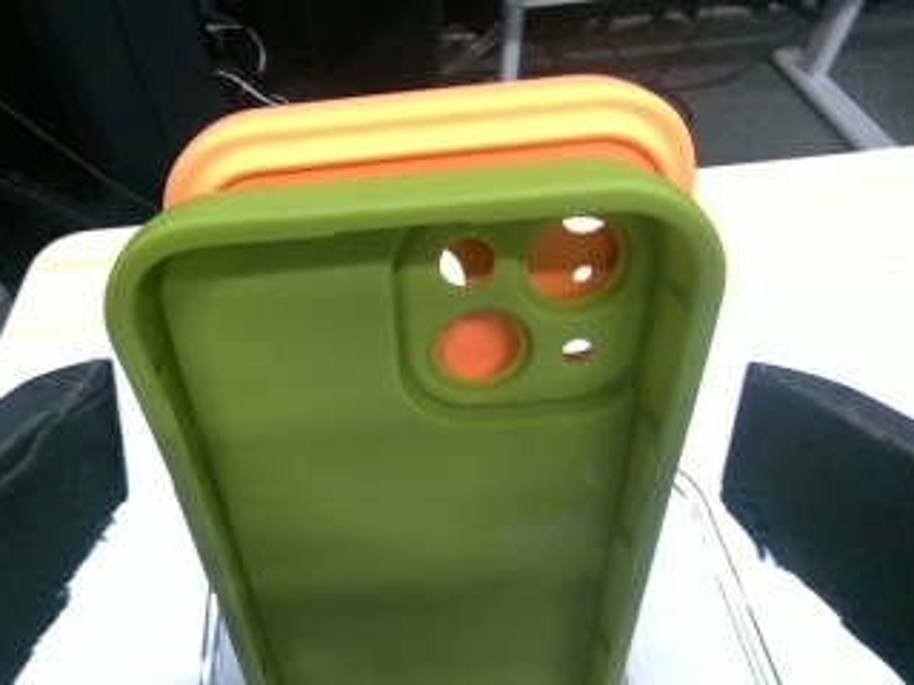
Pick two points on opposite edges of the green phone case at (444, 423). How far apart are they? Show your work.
Actual span: about 7.3 cm
Edge pixels: (149, 423), (686, 423)
Span in pixels = 686 - 149 = 537 px
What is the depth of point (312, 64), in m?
1.398
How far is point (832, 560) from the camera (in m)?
0.073
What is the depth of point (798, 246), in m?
0.296
